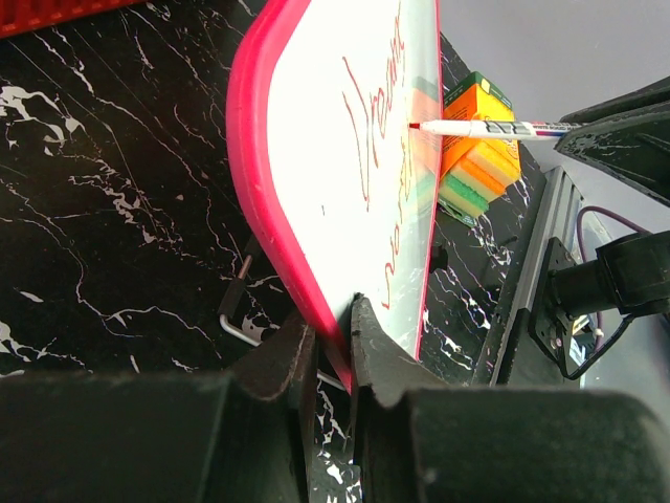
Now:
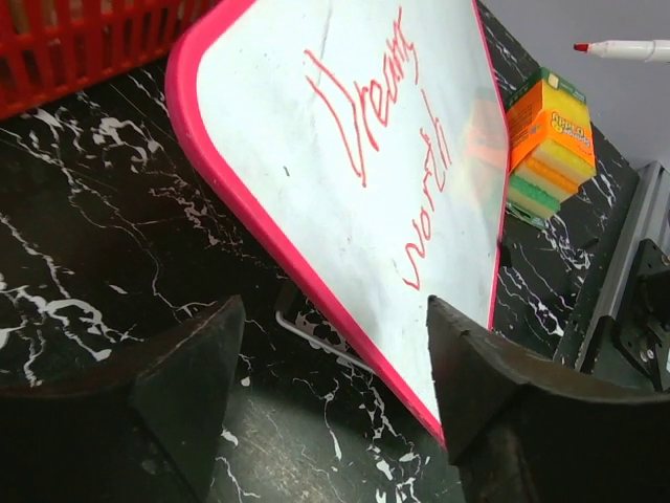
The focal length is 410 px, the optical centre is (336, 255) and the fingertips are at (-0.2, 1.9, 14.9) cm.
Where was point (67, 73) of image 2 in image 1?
out of view
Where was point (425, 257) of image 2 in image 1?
[394, 273]
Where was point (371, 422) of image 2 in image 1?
[321, 427]
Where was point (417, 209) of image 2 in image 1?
[393, 224]
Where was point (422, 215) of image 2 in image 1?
[395, 230]
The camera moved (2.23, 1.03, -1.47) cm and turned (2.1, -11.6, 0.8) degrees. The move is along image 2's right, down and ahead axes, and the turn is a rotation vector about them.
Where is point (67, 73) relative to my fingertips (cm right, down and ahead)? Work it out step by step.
Match in image 1: out of view, so can't triangulate
Estimated depth ≈ 25.5 cm
Right of the camera ≈ -17.0 cm
Down from the camera ≈ -11.5 cm
From the fingertips = (right, down, depth) − fingertips = (-17.0, -11.5, 25.5) − (-0.2, 1.9, 14.9) = (-16.8, -13.4, 10.6) cm
Between the fingers? no
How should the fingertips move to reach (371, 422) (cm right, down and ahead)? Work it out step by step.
Match in image 1: (321, 427)
Lens distortion: small
Corrected for the turn = (321, 427) rotated by (-2.1, 11.6, -0.8) degrees = (408, 447)
Shift in x = 408 − 371 = 37 px
Pixels from centre = 408 − 336 = 72 px
Depth = (focal length × move right − pixels from centre × move ahead) ÷ shift = (410 × 2.23 − 72 × (-1.47)) ÷ 37 = (914.3 − (-105.84)) ÷ 37 = 1020.14 ÷ 37 = 27.6 cm
Right of the camera ≈ 2.3 cm
Down from the camera ≈ 11.4 cm
From the fingertips = (right, down, depth) − fingertips = (2.3, 11.4, 27.6) − (-0.2, 1.9, 14.9) = (2.5, 9.5, 12.7) cm
Between the fingers? no
